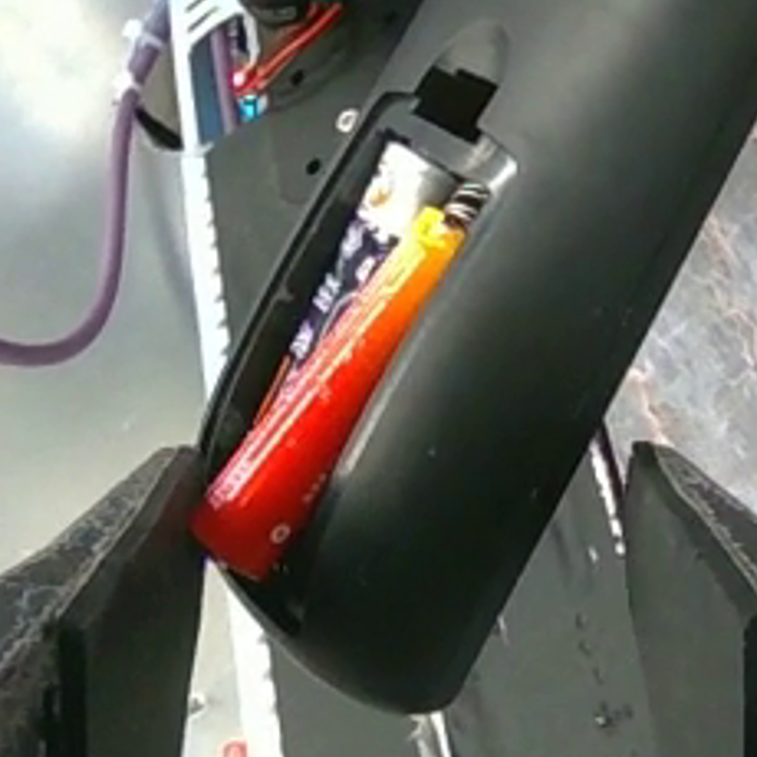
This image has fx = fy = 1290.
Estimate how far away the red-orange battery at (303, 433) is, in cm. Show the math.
True size: about 4.3 cm
Edge pixels: (221, 560), (449, 210)
Size in the image = sqrt((449 - 221)^2 + (560 - 210)^2) = 418 px
Depth = focal length * true size / size in the image = 1290 * 4.3 / 418 = 13.3 cm
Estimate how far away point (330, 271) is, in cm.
14.5
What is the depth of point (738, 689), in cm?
9.3
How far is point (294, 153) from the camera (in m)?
0.432
